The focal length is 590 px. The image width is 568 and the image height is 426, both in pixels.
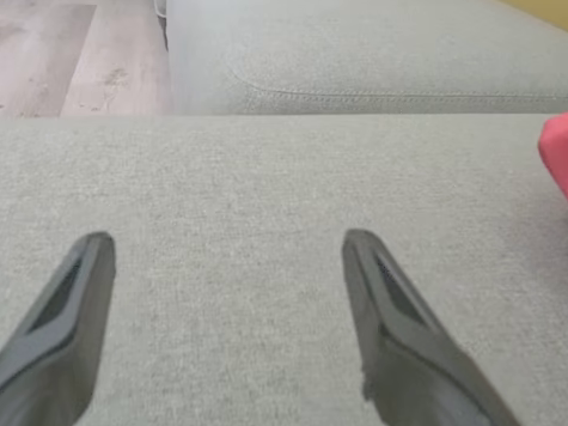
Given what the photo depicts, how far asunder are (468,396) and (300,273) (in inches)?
7.04

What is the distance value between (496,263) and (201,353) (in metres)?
0.145

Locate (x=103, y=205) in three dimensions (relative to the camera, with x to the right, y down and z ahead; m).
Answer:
(-0.090, -0.004, 0.287)

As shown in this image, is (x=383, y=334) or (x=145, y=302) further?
(x=145, y=302)

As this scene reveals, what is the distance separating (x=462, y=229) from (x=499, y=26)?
0.611 m

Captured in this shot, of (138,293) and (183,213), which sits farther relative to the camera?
(183,213)

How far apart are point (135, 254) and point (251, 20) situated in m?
0.572

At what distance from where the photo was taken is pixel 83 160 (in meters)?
0.331

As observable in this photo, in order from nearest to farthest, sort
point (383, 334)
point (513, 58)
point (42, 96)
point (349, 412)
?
point (383, 334) → point (349, 412) → point (513, 58) → point (42, 96)

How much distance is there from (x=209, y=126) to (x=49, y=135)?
0.108 metres

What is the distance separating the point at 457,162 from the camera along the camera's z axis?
1.219ft

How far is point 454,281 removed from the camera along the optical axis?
0.260 metres

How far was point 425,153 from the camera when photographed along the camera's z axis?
38.0 centimetres

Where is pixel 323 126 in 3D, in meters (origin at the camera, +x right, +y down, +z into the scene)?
(0.028, -0.062, 0.426)

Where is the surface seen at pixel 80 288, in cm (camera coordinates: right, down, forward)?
(-3.1, 1.2, 8.7)

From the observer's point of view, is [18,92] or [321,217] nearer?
[321,217]

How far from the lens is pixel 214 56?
0.710m

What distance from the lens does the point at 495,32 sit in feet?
2.547

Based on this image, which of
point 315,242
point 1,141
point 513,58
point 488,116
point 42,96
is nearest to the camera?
point 315,242

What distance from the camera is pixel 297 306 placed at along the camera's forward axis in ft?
0.776

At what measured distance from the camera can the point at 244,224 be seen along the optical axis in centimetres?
28.4

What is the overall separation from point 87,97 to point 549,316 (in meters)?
1.371

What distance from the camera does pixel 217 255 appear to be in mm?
260
